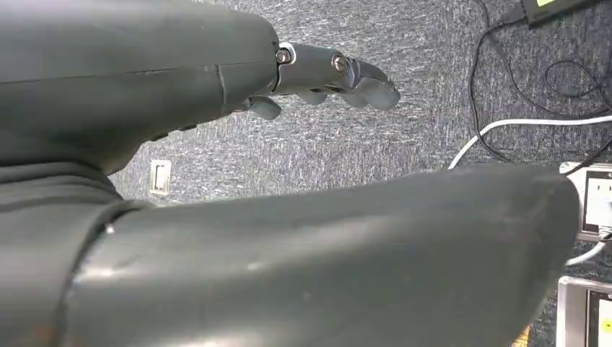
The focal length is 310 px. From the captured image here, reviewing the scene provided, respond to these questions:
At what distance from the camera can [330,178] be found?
2.295 ft

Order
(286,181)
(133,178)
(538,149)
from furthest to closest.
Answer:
(133,178) → (286,181) → (538,149)

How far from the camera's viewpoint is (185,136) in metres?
0.99

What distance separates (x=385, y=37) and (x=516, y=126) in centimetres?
32.1

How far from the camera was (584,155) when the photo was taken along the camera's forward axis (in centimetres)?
49.1

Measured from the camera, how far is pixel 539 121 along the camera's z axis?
0.52 metres

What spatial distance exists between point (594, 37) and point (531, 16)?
98mm

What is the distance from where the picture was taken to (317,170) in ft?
2.37

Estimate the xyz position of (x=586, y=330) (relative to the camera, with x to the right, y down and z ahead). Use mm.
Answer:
(431, 238, 477)

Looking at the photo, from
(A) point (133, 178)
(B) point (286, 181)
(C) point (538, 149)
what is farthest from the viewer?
(A) point (133, 178)

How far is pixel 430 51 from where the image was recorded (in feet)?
2.05

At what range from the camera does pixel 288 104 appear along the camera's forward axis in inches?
31.21

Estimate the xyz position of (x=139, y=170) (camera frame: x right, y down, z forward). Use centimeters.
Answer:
(-58.2, -1.8, 109.7)

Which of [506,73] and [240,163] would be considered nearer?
[506,73]

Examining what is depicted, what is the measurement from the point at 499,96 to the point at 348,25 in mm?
367

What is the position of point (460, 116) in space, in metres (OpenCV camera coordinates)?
(0.289, -0.110, 0.579)

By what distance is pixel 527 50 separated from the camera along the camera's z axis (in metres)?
0.54

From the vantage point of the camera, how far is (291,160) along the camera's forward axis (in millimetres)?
765

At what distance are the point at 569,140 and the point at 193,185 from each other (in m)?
0.88

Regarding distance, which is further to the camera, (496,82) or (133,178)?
(133,178)

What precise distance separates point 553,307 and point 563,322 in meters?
0.02

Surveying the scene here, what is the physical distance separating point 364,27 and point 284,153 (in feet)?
1.13

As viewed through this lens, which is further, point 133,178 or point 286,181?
point 133,178
